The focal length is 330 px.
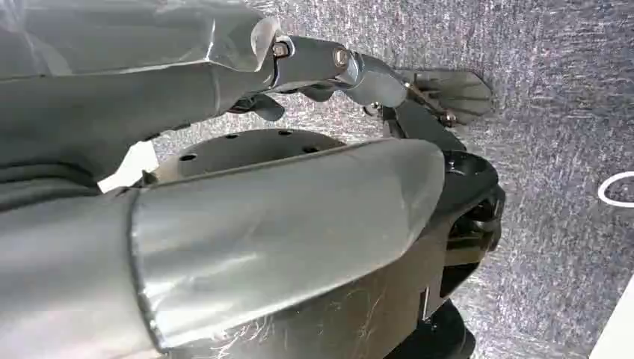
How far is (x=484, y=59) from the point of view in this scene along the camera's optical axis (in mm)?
537

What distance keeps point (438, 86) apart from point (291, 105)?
33.8 cm

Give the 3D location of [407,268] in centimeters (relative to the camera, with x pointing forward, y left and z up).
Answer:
(18.8, -5.3, -5.1)

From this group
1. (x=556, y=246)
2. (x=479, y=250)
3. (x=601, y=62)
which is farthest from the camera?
(x=556, y=246)

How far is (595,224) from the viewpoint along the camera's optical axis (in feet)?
1.816

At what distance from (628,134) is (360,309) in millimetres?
562

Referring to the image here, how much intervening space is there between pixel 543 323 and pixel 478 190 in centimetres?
65.7

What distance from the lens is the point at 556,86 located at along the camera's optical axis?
1.653ft

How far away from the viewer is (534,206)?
59.2cm

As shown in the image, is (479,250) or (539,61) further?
(539,61)

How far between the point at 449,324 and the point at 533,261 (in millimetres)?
424

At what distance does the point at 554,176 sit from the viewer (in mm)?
556

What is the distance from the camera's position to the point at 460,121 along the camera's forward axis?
584 mm

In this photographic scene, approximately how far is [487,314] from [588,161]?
1.328 ft

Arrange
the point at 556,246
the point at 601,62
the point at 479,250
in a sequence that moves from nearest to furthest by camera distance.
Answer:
the point at 479,250, the point at 601,62, the point at 556,246

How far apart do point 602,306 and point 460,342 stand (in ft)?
1.638

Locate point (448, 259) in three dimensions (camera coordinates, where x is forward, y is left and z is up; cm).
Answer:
(22.0, -9.0, -5.3)

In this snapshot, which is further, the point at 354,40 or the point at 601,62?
the point at 354,40

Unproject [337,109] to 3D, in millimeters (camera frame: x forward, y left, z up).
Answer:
(718, -48, 158)

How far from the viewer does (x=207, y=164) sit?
166mm

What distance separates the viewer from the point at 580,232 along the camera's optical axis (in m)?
0.571

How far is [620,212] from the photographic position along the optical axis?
1.732ft
